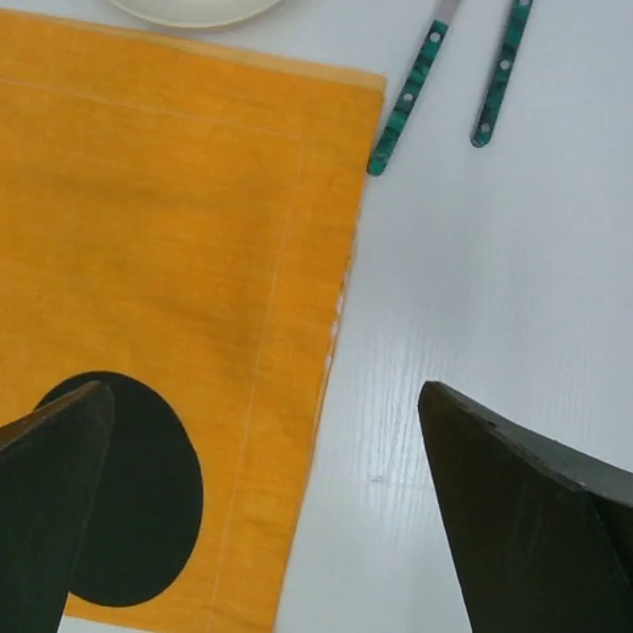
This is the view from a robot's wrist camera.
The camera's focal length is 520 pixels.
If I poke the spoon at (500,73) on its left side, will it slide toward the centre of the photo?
no
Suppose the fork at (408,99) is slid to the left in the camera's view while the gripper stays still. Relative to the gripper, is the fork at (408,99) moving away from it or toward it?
toward it
